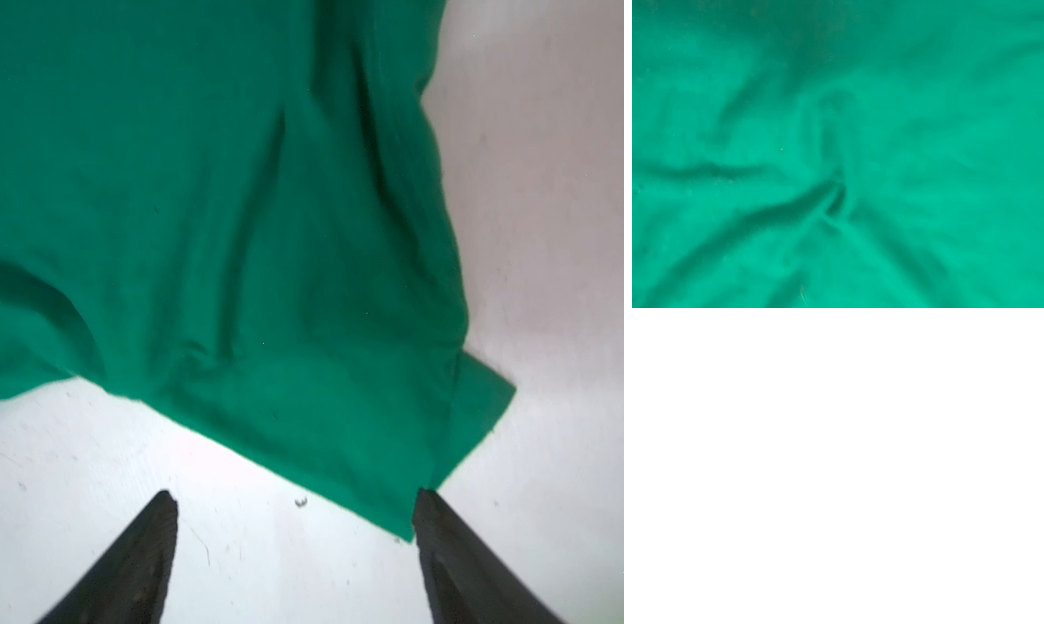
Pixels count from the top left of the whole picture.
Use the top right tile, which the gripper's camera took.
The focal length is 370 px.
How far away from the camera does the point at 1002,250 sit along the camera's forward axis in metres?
0.20

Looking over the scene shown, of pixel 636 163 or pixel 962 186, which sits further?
pixel 962 186

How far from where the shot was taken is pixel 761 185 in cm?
16.6

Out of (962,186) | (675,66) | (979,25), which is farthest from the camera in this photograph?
(962,186)

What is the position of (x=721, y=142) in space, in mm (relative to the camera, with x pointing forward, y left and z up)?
(157, 52, 5)

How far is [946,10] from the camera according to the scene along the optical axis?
16.3 cm

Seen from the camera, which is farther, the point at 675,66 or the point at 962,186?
the point at 962,186

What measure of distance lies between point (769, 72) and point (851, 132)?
4.4cm

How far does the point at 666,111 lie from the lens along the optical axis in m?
0.15

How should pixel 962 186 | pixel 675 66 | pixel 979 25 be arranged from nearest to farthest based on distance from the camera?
pixel 675 66, pixel 979 25, pixel 962 186

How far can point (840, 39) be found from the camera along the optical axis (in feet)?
0.51

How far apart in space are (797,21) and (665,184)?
89 mm

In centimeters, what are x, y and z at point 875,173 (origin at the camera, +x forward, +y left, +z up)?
(17.7, -1.5, -0.8)

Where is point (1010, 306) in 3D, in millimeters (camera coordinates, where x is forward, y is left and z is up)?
(214, -85, -73)

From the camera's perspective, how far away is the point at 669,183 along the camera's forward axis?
0.16 metres

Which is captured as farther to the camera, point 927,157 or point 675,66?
point 927,157

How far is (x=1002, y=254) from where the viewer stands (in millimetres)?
204

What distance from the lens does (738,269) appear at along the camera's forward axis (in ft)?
0.58

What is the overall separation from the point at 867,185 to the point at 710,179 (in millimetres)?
72

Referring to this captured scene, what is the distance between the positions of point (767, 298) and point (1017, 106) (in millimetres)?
144

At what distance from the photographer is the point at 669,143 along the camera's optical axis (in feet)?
0.50

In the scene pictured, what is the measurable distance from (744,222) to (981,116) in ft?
0.38

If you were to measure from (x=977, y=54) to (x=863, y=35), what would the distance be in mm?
50
